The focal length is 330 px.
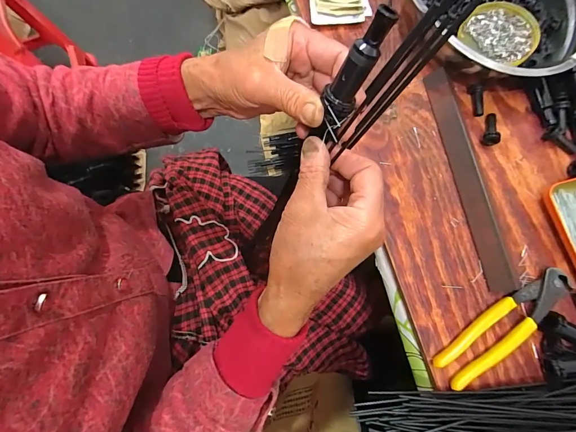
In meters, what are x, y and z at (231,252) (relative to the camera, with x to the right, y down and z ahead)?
(-0.081, 0.053, 0.467)

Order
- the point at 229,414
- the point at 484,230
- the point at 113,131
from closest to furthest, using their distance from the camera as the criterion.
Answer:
the point at 229,414, the point at 113,131, the point at 484,230

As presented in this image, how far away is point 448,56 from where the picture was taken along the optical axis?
394 millimetres

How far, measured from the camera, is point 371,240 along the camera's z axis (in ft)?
0.734

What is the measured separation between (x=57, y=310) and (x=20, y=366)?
0.130ft

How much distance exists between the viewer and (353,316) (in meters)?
0.566

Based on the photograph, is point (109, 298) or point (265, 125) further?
point (265, 125)

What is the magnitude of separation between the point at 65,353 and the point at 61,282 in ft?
0.146

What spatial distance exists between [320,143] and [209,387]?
0.201m

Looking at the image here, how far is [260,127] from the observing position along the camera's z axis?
1.240m

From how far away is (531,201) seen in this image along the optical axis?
0.376 meters

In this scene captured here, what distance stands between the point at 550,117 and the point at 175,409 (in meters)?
0.500

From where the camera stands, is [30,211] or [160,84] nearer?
[30,211]

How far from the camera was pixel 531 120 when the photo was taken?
1.313 ft

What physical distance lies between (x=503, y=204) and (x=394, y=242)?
0.446ft

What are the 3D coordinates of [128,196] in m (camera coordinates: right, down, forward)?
(-0.222, -0.027, 0.452)

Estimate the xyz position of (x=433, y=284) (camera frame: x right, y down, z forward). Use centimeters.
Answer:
(15.8, 7.4, 35.4)

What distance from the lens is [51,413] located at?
179 millimetres

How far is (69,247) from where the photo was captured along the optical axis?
24.1 centimetres

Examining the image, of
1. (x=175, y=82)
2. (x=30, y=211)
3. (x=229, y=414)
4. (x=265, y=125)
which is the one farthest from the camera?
(x=265, y=125)

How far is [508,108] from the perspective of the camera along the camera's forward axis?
1.321 feet

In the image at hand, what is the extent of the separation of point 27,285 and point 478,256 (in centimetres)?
40.1

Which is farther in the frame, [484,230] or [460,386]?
[484,230]
